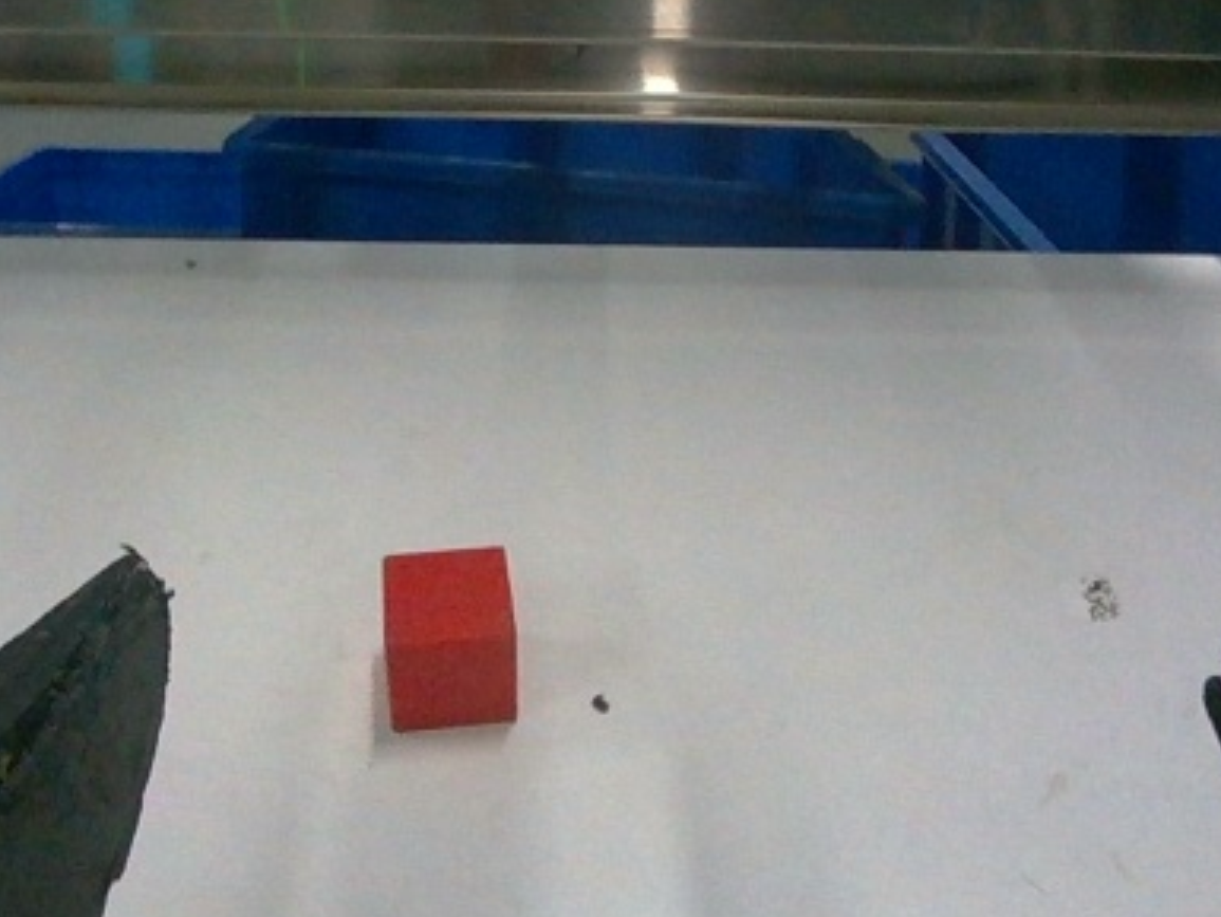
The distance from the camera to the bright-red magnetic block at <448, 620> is 0.342 meters.
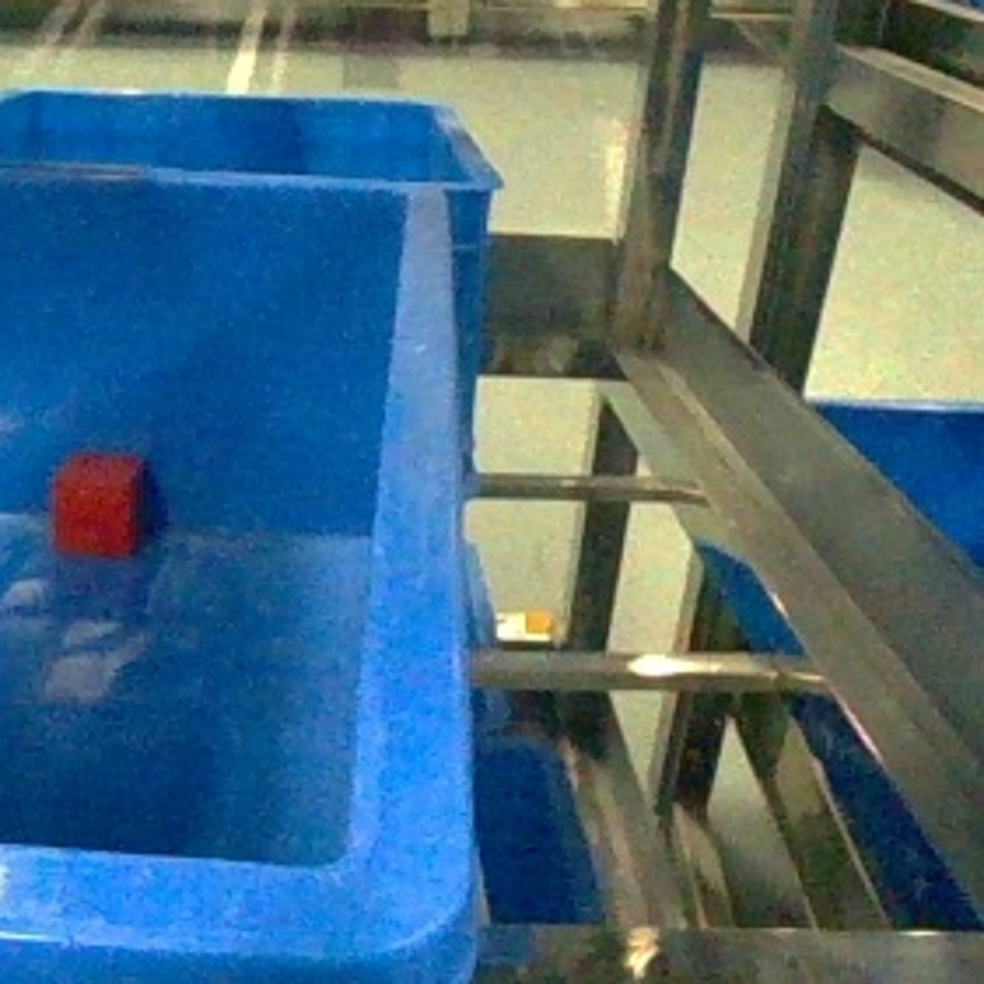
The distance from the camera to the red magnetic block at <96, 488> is 0.628 meters.
